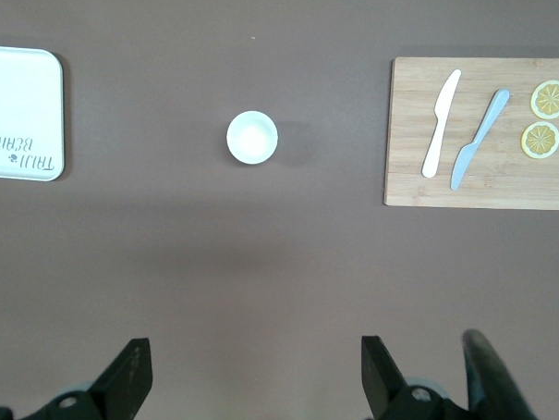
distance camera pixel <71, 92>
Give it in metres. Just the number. 0.61
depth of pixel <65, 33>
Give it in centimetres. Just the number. 60
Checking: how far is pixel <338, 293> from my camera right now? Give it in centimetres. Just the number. 64
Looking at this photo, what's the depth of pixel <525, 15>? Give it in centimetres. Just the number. 56
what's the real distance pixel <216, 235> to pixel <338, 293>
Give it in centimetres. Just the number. 24
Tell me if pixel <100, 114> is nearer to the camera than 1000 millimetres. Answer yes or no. yes
